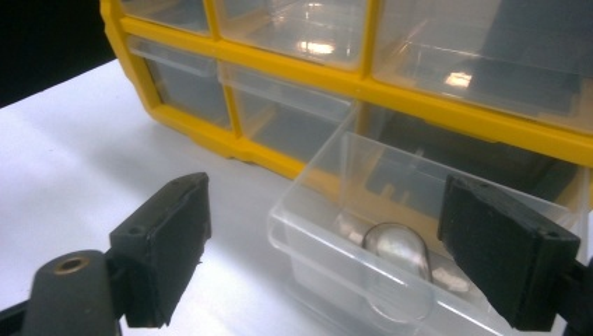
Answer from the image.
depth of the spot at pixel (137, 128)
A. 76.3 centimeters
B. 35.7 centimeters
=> B.
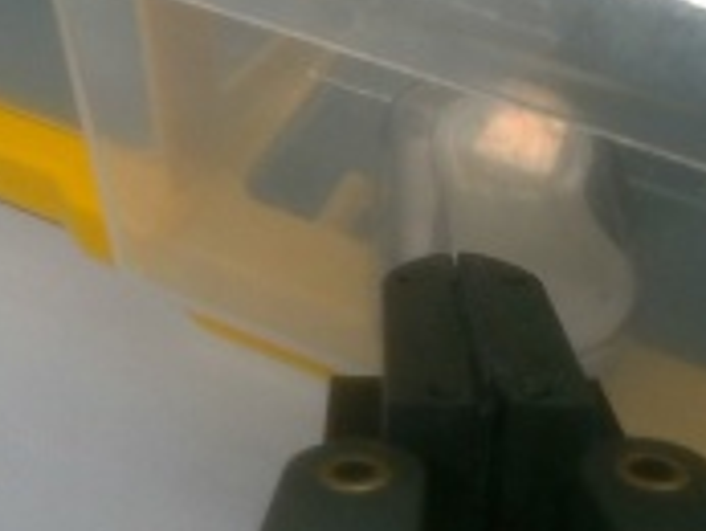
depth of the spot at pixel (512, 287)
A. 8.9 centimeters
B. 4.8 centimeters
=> A.
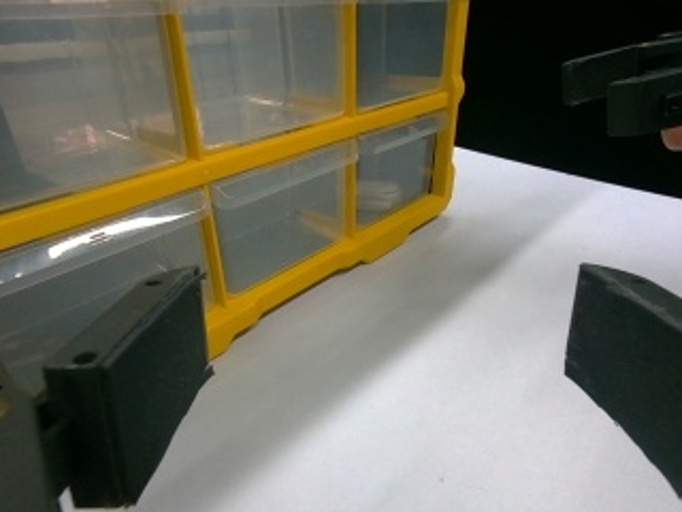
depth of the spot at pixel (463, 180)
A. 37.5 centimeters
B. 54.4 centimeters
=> B.
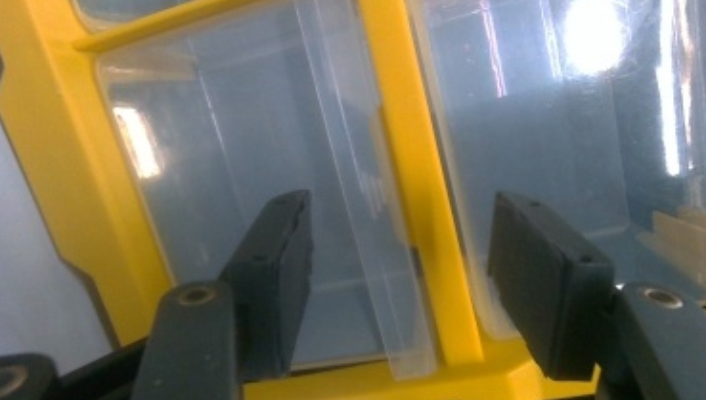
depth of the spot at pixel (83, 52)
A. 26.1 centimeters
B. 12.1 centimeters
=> B.
